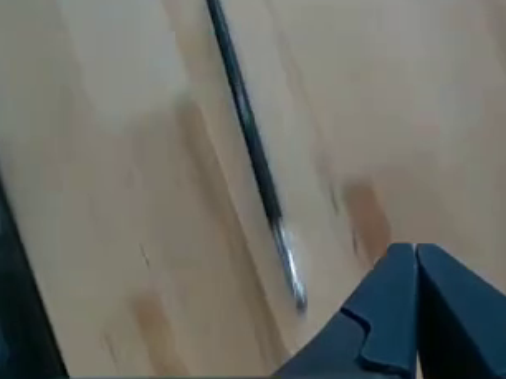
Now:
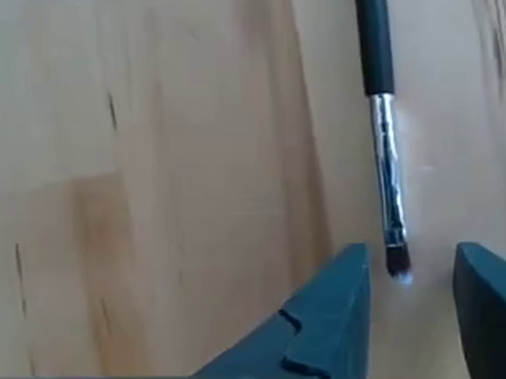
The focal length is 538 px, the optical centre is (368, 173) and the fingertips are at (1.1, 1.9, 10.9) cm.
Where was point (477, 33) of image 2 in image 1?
[322, 193]
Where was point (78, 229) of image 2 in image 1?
[140, 323]
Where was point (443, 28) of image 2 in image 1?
[306, 190]
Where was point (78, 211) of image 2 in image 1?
[135, 312]
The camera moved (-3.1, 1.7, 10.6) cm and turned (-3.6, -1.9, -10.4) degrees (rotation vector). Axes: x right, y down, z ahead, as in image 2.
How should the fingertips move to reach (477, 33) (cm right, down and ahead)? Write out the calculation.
Same point in image 1: (322, 193)
Lens distortion: small
Without the rotation = (322, 193) rotated by (3.6, 1.9, 10.4) degrees = (340, 152)
Shift in x = 340 − 477 = -137 px
Pixels from centre = 340 − 368 = -28 px
Depth = (focal length × move right − pixels from centre × move ahead) ÷ shift = (538 × (-3.1) − (-28) × 10.6) ÷ (-137) = (-1667.8 − (-296.8)) ÷ (-137) = -1371 ÷ (-137) = 10.0 cm
Right of the camera = (x − centre x) × depth ÷ focal length = (477 − 368) × 10.0 ÷ 538 = 2.0 cm
Down from the camera = (y − centre y) × depth ÷ focal length = (33 − 173) × 10.0 ÷ 538 = -2.6 cm
Offset = (right, down, depth) − fingertips = (2.0, -2.6, 10.0) − (1.1, 1.9, 10.9) = (0.9, -4.5, -0.9) cm
Between the fingers? no
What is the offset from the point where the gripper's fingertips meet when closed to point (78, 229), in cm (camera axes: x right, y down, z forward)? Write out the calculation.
Same point in image 1: (140, 323)
Lens distortion: small
Without the rotation = (140, 323) rotated by (3.6, 1.9, 10.4) degrees = (144, 245)
Shift in x = 144 − 78 = 66 px
Pixels from centre = 144 − 368 = -224 px
Depth = (focal length × move right − pixels from centre × move ahead) ÷ shift = (538 × (-3.1) − (-224) × 10.6) ÷ 66 = (-1667.8 − (-2374.4)) ÷ 66 = 706.6 ÷ 66 = 10.7 cm
Right of the camera = (x − centre x) × depth ÷ focal length = (78 − 368) × 10.7 ÷ 538 = -5.8 cm
Down from the camera = (y − centre y) × depth ÷ focal length = (229 − 173) × 10.7 ÷ 538 = 1.1 cm
Offset = (right, down, depth) − fingertips = (-5.8, 1.1, 10.7) − (1.1, 1.9, 10.9) = (-6.9, -0.8, -0.2) cm
Between the fingers? no
